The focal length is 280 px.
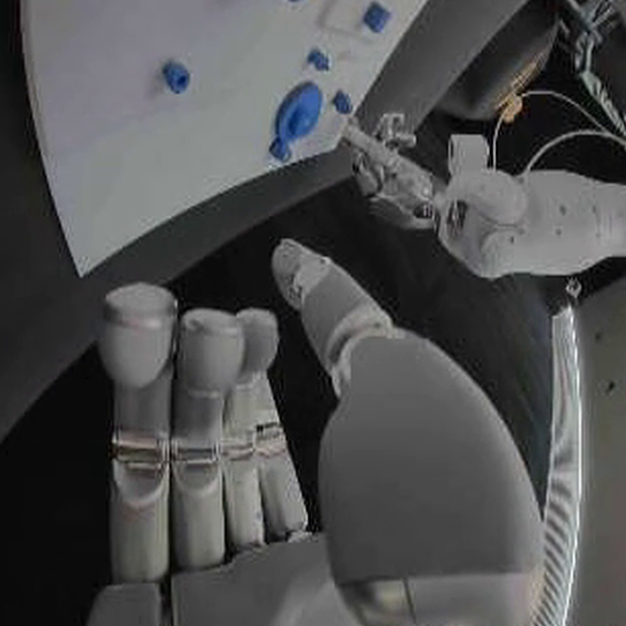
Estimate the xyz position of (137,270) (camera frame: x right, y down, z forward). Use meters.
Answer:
(-0.184, -0.043, 0.259)

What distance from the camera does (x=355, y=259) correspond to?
3.057ft

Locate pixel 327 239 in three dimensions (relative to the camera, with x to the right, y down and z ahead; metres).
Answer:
(0.047, -0.195, 0.905)

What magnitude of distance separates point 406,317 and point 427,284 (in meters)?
0.229

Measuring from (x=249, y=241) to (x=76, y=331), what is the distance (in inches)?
21.82

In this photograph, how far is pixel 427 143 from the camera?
1878 millimetres

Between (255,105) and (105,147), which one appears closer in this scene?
(105,147)

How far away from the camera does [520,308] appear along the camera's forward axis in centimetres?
166.3

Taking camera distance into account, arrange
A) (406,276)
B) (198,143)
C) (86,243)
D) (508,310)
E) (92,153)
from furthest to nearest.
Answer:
1. (508,310)
2. (406,276)
3. (198,143)
4. (86,243)
5. (92,153)

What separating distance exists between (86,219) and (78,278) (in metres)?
0.061

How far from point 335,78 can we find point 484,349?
120.7 cm

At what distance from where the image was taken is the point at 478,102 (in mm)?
1093

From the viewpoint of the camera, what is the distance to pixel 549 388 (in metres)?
1.509

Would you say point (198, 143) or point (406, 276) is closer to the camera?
point (198, 143)

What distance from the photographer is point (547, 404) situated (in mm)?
1390

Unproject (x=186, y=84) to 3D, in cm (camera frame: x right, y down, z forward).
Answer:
(-6.8, -10.5, 12.9)

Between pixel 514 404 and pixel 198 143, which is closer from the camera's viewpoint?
pixel 198 143

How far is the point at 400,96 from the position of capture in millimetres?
446

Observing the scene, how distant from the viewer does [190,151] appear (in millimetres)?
205

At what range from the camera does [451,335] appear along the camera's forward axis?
104.1 cm

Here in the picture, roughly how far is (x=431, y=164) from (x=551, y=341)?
5.334ft

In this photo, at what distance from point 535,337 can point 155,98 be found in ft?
7.584

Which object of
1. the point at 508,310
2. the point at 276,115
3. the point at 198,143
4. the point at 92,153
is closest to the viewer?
the point at 92,153
